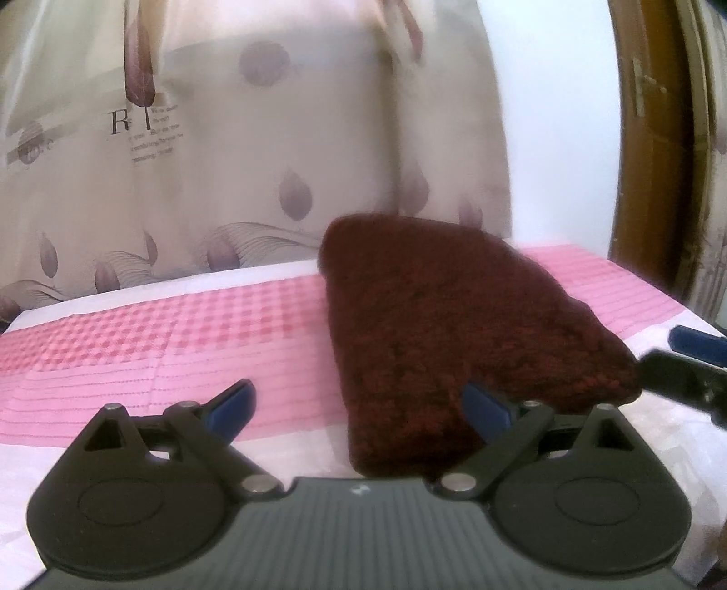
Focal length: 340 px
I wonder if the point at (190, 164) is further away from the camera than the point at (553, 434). Yes
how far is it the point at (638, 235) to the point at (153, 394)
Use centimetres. 117.4
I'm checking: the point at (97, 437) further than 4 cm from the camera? Yes
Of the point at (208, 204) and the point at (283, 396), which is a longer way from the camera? point at (208, 204)
